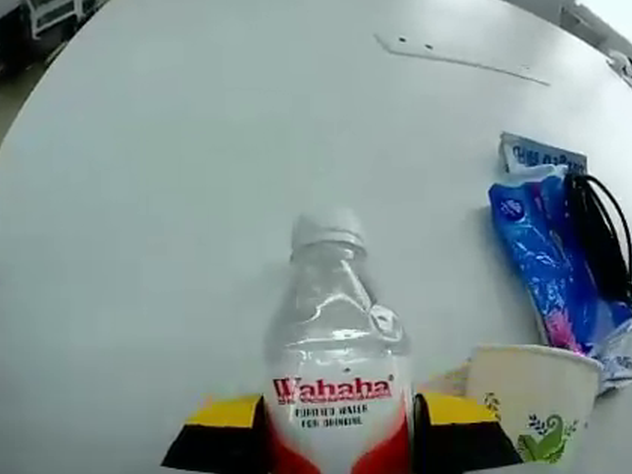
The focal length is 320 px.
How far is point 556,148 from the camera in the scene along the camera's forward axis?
0.690ft

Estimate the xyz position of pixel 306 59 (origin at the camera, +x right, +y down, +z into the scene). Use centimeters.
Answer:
(-1.3, -17.4, 27.6)

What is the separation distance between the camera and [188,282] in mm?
157

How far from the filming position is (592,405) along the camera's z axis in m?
0.080

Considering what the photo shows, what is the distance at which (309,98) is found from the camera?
0.241 meters

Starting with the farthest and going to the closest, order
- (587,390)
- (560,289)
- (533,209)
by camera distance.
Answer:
(533,209), (560,289), (587,390)

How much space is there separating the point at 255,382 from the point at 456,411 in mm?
92

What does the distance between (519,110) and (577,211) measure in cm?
18.9

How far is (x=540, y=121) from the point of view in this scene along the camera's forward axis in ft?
0.931

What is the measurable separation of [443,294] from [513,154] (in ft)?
0.477

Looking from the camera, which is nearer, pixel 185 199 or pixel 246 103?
pixel 185 199

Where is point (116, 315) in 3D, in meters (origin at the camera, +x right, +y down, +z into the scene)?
(-0.109, 0.040, 0.143)

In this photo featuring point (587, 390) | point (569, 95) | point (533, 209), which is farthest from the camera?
point (569, 95)

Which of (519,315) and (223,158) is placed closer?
(519,315)

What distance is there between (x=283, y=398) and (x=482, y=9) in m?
0.838

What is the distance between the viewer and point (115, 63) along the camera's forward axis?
0.269m

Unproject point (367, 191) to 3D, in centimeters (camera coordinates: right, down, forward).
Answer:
(3.2, -2.9, 19.7)

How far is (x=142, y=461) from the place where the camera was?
0.108 metres

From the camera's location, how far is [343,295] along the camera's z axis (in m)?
0.098

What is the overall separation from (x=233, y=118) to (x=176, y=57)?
0.138m

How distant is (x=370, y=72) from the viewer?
273 millimetres

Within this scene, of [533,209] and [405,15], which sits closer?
[533,209]

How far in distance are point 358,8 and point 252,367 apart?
0.476 m
